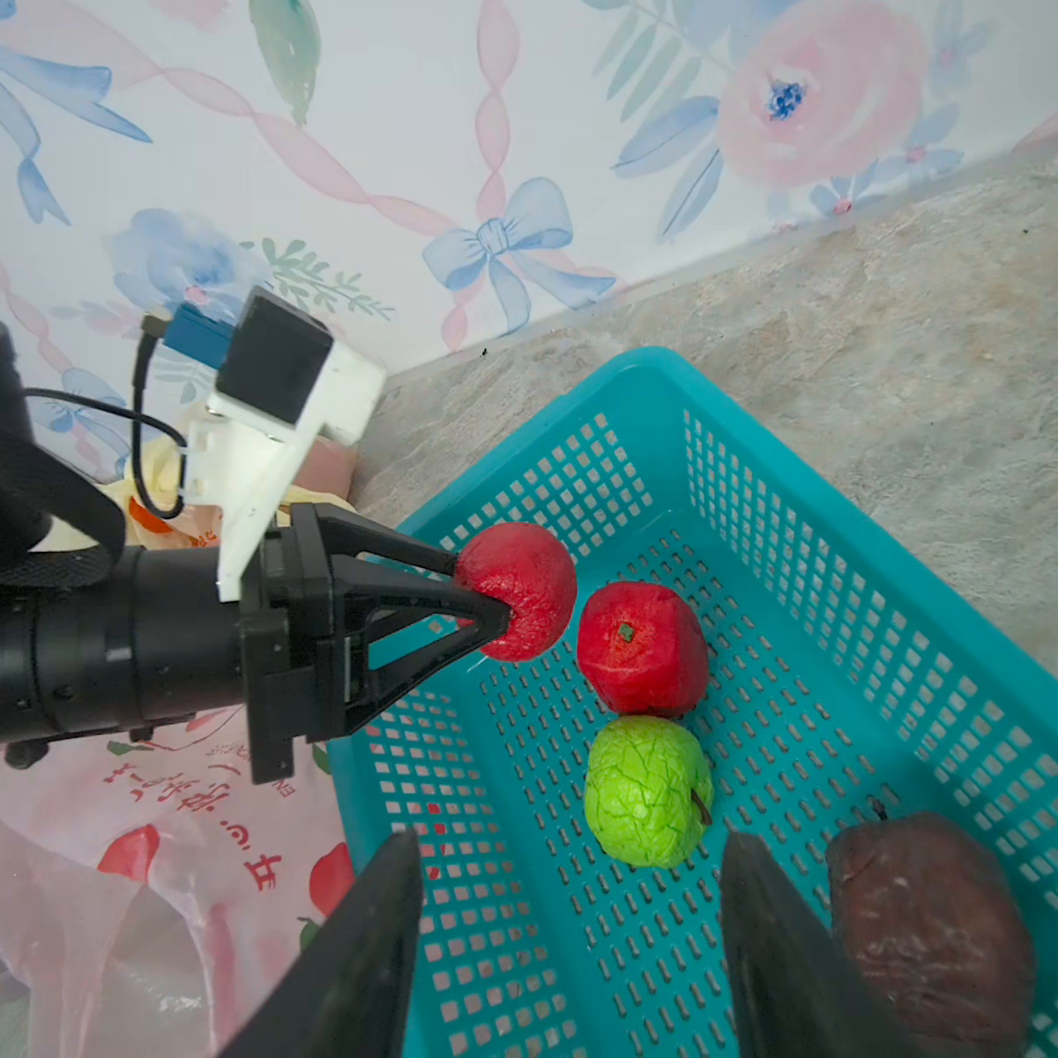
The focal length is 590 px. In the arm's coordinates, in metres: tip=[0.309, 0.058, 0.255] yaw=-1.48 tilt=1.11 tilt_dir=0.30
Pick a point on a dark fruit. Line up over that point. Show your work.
Dark fruit: at (927, 915)
Where the gripper would land: (784, 936)
Error right in the image ≈ 0.059 m
Error up in the image ≈ 0.004 m
Image right, in the arm's axes = (cos(yaw), sin(yaw)) = (cos(-1.48), sin(-1.48)) = (0.091, -0.996)
Image up, in the arm's axes = (-sin(yaw), cos(yaw)) = (0.996, 0.091)
Move = error right × image right + error up × image up = 0.059 × (0.091, -0.996) + 0.004 × (0.996, 0.091) = (0.009, -0.058) m
Goal = tip + move = (0.309, 0.058) + (0.009, -0.058) = (0.318, 0.000) m
Length of the move = √(0.009² + (-0.058)²) = 0.059 m
Lined up before the move (within 0.02 m)? 0.059 ≥ 0.02, so no
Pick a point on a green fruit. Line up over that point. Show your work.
Green fruit: at (649, 792)
Where the gripper would land: (784, 936)
Error right in the image ≈ -0.046 m
Error up in the image ≈ 0.051 m
Image right, in the arm's axes = (cos(yaw), sin(yaw)) = (cos(-1.48), sin(-1.48)) = (0.091, -0.996)
Image up, in the arm's axes = (-sin(yaw), cos(yaw)) = (0.996, 0.091)
Move = error right × image right + error up × image up = -0.046 × (0.091, -0.996) + 0.051 × (0.996, 0.091) = (0.047, 0.050) m
Goal = tip + move = (0.309, 0.058) + (0.047, 0.050) = (0.356, 0.108) m
Length of the move = √(0.047² + 0.050²) = 0.069 m
Lined up before the move (within 0.02 m)? 0.069 ≥ 0.02, so no
